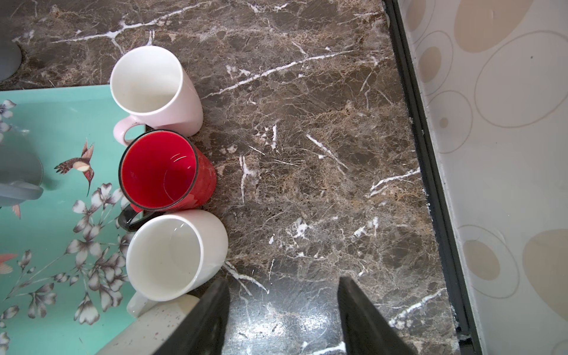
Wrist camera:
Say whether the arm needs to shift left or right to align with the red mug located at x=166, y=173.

Should be left.

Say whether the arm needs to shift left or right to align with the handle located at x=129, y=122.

Should be left.

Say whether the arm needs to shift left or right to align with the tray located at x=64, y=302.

Should be left.

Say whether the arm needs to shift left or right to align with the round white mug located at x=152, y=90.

Should be left.

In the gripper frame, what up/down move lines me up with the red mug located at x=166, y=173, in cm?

It's 3.7 cm down in the gripper's frame.

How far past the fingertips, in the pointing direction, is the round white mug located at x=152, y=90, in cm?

Roughly 21.6 cm ahead of the tips.

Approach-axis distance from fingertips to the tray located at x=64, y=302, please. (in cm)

The tray located at x=64, y=302 is 10.5 cm ahead.

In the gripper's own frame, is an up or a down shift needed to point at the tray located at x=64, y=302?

Shift down.

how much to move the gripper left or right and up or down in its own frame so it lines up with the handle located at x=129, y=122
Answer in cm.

Move 18.1 cm left and 3.7 cm up.

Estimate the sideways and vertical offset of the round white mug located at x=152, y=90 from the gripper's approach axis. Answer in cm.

Move 17.4 cm left and 6.5 cm up.

